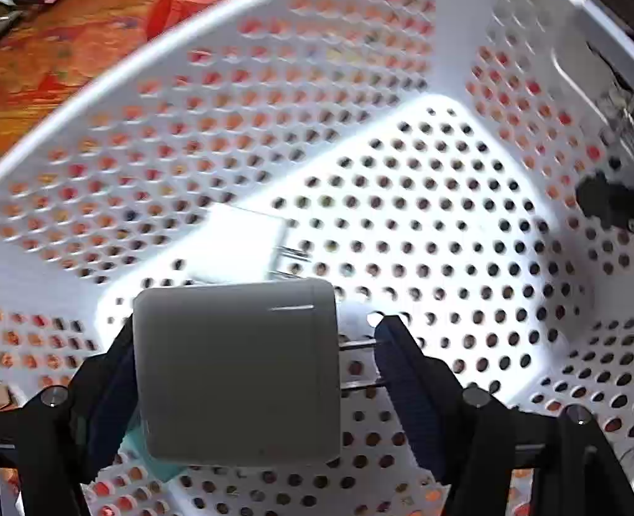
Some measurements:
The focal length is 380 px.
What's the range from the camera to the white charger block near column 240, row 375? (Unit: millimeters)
approx. 95 millimeters

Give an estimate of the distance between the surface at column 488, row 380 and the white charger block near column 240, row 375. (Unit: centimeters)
approx. 15.3 centimeters

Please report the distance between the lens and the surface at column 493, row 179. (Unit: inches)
approx. 8.5 inches

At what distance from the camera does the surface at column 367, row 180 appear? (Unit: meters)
approx. 0.220 meters

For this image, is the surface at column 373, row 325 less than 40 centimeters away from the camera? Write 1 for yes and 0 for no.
1

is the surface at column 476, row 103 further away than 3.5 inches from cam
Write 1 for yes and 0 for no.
1

